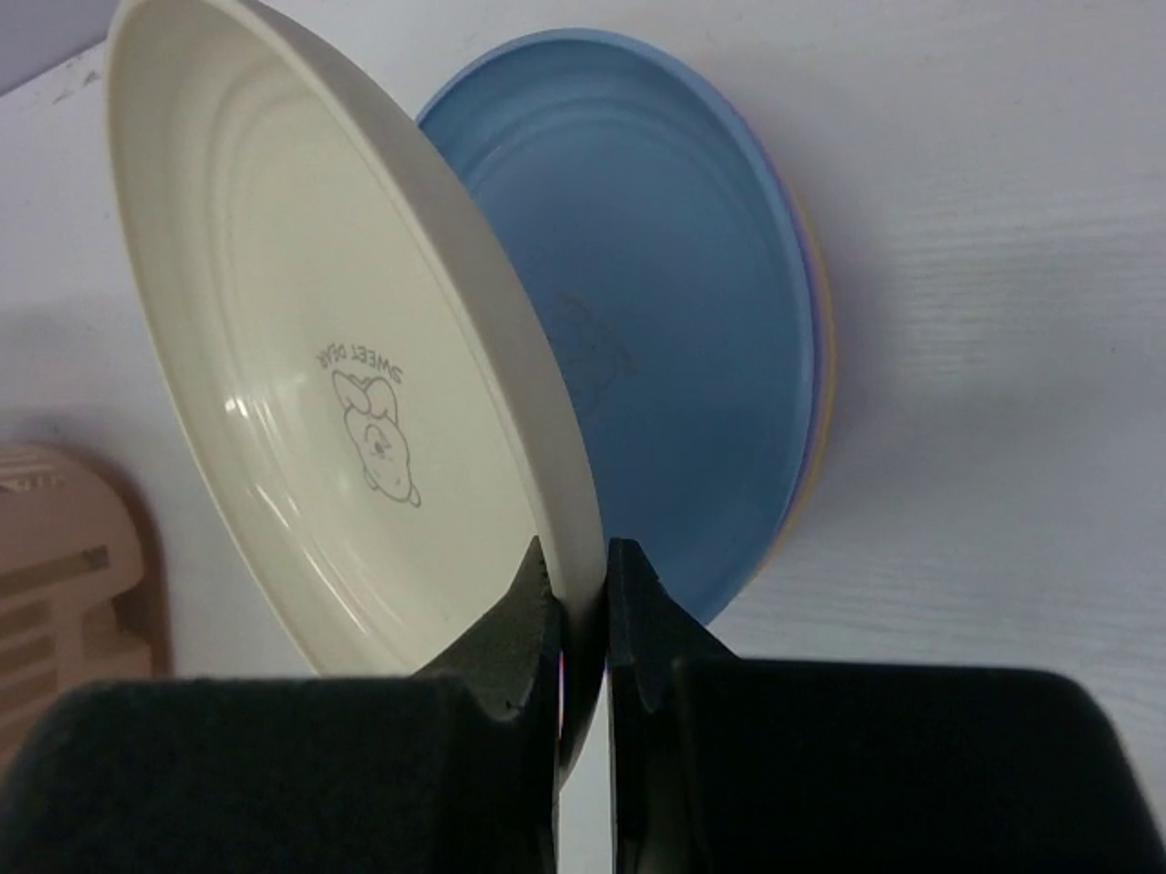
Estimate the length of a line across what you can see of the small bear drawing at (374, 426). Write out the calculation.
True size ≈ 3.3 cm
Edges: (362, 381), (394, 499)
Apparent size = √((394 − 362)² + (499 − 381)²) = 122 px
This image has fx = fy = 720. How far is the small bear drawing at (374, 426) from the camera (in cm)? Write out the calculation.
Depth = focal length × true size / apparent size = 720 × 3.3 / 122 = 19.5 cm
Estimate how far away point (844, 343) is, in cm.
22.9
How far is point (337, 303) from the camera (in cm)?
17.8
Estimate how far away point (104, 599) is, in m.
0.44
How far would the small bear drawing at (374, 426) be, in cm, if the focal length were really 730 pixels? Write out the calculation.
Depth = focal length × true size / apparent size = 730 × 3.3 / 122 = 19.7 cm
